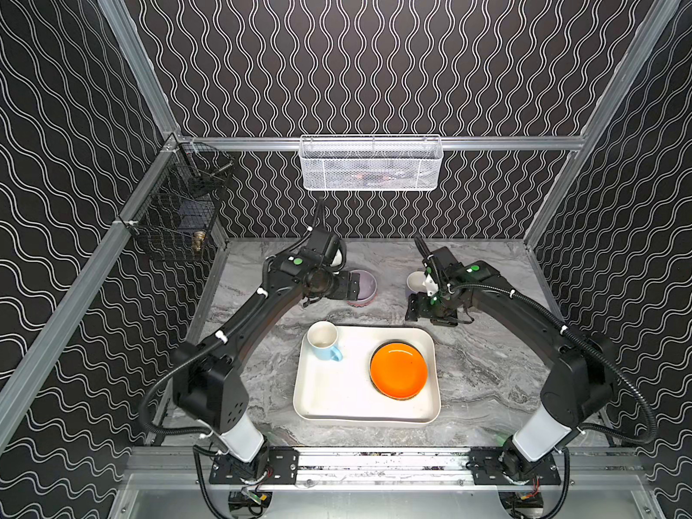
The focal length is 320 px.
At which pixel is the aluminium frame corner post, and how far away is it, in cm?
(121, 25), 71.5 cm
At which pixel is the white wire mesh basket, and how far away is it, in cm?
(370, 163), 61.7 cm
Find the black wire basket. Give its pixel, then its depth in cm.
(176, 216), 96.6 cm
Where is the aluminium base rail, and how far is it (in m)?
(324, 469), 0.770 m
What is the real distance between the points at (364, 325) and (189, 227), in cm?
56.6
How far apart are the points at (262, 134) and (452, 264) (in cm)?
68.4
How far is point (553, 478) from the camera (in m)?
0.742
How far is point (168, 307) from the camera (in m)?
0.927
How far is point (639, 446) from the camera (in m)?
0.767
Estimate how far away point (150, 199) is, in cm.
77.9
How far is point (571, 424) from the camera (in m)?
0.475
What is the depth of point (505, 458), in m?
0.679
